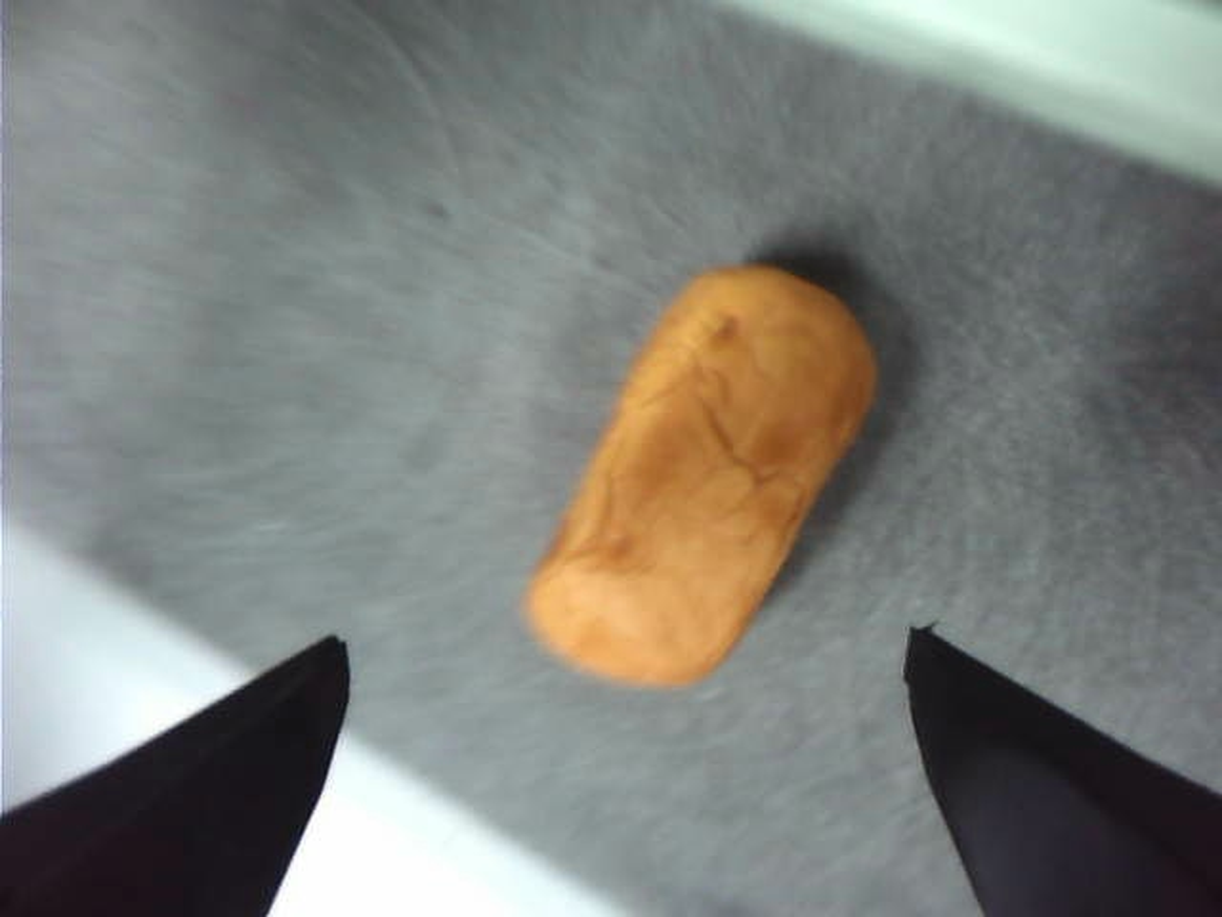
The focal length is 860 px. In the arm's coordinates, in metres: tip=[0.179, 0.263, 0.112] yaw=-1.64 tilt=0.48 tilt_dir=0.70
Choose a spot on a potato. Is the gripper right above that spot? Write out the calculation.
Potato: at (705, 478)
Where the gripper would land: (708, 603)
Offset right in the image ≈ -0.001 m
Offset up in the image ≈ 0.024 m
Image right, in the arm's axes = (cos(yaw), sin(yaw)) = (cos(-1.64), sin(-1.64)) = (-0.069, -0.998)
Image up, in the arm's axes = (-sin(yaw), cos(yaw)) = (0.998, -0.069)
Move = offset right * image right + offset up * image up = -0.001 * (-0.069, -0.998) + 0.024 * (0.998, -0.069) = (0.024, -0.001) m
New position = tip + move = (0.179, 0.263) + (0.024, -0.001) = (0.203, 0.262) m
Length of the move = sqrt(0.024^2 + (-0.001)^2) = 0.024 m
Lined up (within 0.02 m)? 0.024 >= 0.02, so no
